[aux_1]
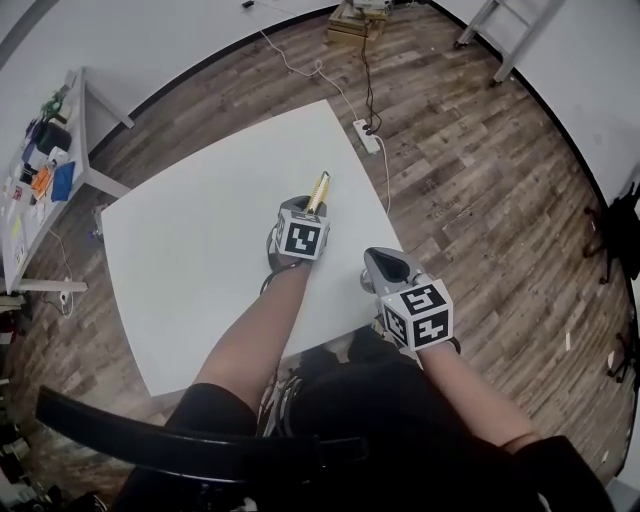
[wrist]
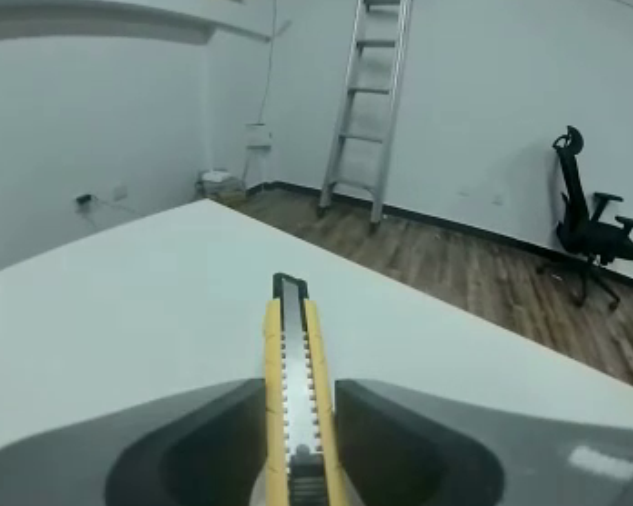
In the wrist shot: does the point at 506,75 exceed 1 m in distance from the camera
Yes.
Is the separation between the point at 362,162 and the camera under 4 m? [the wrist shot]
Yes.
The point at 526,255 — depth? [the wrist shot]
1.94 m.
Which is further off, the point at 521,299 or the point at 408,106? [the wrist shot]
The point at 408,106.
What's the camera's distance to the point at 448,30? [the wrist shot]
1.52 m.
